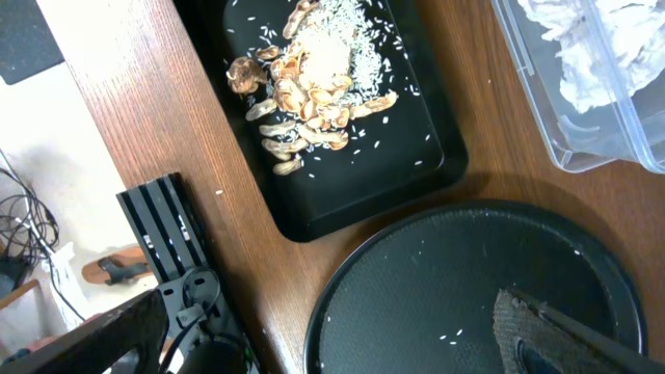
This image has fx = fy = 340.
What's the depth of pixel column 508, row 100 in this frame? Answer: It's about 33.3 cm away.
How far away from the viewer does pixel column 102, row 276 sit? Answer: Roughly 116.6 cm.
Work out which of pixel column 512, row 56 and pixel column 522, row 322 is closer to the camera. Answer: It looks like pixel column 522, row 322 is nearer.
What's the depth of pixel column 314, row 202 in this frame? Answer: Roughly 35.3 cm from the viewpoint.
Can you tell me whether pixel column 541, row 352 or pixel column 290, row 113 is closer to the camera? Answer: Pixel column 541, row 352, it seems.
